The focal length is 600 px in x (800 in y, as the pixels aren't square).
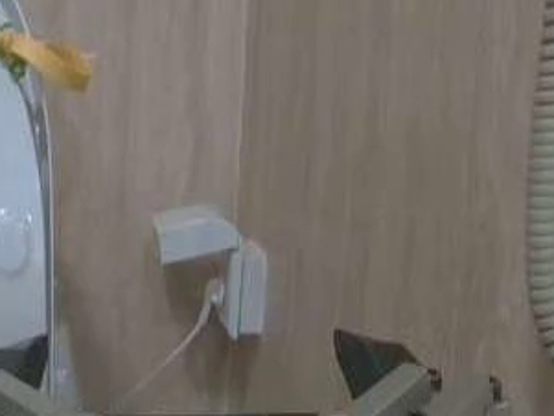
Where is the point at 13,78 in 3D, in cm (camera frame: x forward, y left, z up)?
(56.3, 26.5, 9.8)

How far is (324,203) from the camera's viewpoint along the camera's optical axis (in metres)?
0.701

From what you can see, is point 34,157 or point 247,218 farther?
point 247,218

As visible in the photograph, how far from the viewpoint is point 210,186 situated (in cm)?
98.6

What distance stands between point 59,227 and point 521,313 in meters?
0.690

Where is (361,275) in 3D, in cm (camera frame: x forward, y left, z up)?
(61.9, -8.0, -4.9)

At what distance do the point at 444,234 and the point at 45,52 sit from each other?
1.234 feet

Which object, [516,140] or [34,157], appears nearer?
[516,140]

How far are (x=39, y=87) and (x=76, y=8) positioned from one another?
0.346 metres

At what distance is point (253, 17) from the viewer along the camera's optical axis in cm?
93.8

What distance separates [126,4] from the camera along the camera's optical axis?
904mm

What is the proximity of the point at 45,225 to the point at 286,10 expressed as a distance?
41.7cm

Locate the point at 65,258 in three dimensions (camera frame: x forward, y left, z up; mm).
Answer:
(915, 338, -61)

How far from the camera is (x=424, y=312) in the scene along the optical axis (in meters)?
0.523

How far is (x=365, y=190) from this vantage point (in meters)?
0.614

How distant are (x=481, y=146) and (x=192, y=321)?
0.634 metres

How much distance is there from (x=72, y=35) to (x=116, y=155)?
15.7 cm

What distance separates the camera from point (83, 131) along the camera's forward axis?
35.58 inches

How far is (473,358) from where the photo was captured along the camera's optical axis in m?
0.468

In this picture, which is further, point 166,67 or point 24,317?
point 166,67

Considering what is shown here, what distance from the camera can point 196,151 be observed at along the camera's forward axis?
0.971 m

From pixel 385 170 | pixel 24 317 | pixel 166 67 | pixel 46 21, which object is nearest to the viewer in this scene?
pixel 24 317

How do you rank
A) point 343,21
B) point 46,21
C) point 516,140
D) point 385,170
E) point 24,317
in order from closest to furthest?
1. point 516,140
2. point 24,317
3. point 385,170
4. point 343,21
5. point 46,21
